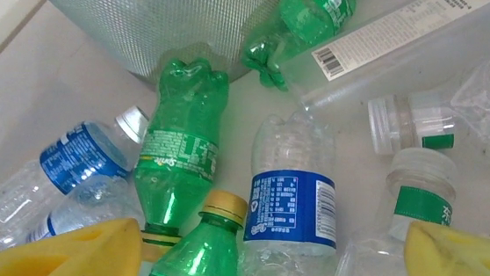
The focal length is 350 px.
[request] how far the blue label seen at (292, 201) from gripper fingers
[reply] The fingertips are 4 inches from the blue label seen at (292, 201).
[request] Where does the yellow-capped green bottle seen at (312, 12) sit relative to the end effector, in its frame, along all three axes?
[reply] Approximately 1 inch right, 1 inch up and 9 inches forward.
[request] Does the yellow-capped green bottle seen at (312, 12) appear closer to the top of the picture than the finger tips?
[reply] Yes.
